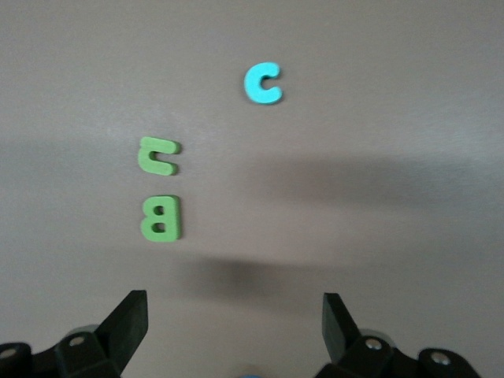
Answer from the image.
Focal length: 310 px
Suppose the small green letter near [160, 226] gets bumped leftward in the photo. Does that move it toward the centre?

no

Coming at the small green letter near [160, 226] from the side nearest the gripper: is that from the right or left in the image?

right

